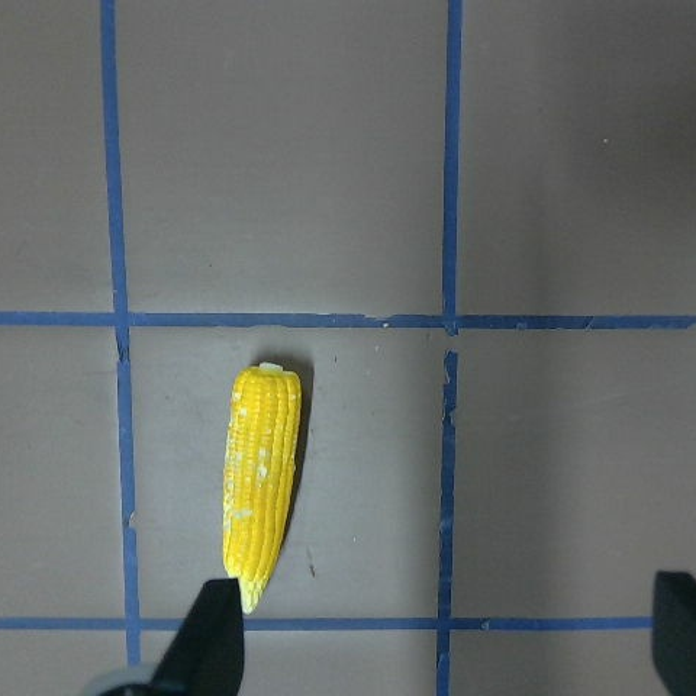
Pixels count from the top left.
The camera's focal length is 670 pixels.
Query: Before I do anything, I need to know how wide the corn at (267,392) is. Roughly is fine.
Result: From the image, the width of the corn at (267,392) is estimated at 5cm.
